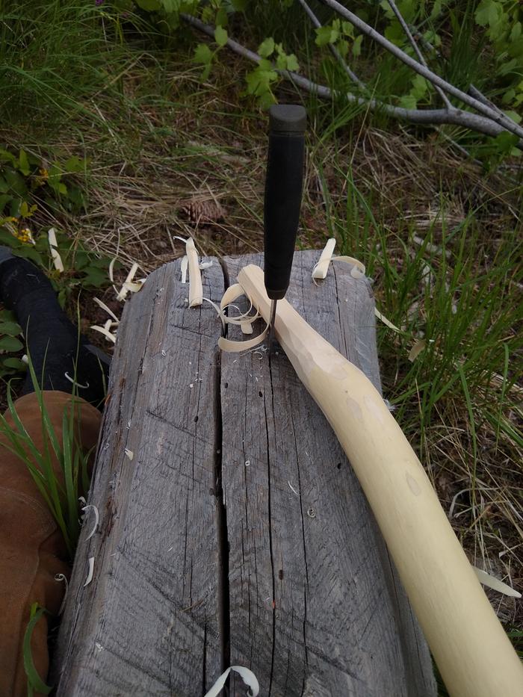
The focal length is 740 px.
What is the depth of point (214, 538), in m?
0.409
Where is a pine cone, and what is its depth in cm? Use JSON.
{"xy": [202, 211], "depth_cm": 86.5}
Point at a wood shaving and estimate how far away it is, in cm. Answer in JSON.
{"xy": [193, 275], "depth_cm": 53.7}
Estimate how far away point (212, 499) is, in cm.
42.5
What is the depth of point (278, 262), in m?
0.417
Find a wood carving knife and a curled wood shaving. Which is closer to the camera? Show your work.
Wood carving knife: pixel (283, 198), depth ~ 38.5 cm
Curled wood shaving: pixel (239, 320), depth ~ 50.5 cm
Comparison: 38.5 < 50.5
Closer: wood carving knife
